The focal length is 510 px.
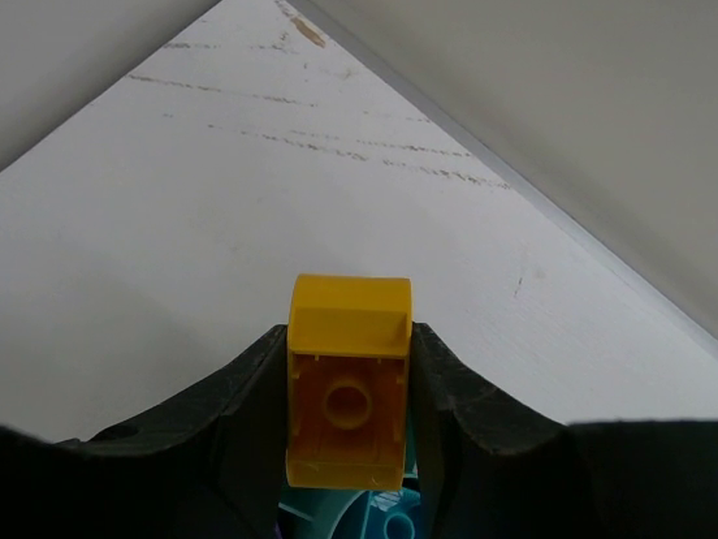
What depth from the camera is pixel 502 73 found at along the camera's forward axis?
0.361 meters

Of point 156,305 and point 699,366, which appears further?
point 699,366

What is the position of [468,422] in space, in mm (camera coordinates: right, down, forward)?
(16, 23, 75)

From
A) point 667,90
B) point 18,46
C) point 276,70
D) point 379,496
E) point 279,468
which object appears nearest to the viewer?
point 279,468

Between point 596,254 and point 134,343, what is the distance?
0.337m

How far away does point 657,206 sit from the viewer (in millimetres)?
367

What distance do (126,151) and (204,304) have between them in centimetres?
10.5

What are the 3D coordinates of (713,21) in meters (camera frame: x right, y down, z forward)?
(0.184, -0.128, 0.260)

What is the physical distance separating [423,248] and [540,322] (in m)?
0.101

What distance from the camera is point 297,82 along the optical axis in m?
0.361

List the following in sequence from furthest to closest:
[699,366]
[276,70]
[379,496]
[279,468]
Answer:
[699,366]
[276,70]
[379,496]
[279,468]

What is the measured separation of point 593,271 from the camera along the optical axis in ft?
1.272

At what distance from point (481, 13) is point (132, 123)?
23.6 cm

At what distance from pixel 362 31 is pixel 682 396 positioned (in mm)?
374

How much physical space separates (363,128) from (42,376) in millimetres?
251

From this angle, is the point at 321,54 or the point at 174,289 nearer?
the point at 174,289

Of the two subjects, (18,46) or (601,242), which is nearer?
(18,46)

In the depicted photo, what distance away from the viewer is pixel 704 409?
0.381 meters

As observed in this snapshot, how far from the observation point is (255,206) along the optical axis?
1.061 feet

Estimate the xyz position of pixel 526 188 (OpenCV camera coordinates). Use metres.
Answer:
(0.130, -0.063, 0.395)

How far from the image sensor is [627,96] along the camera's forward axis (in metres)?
0.318

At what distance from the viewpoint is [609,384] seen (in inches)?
14.25

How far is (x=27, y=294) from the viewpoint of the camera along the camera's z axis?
0.888 feet
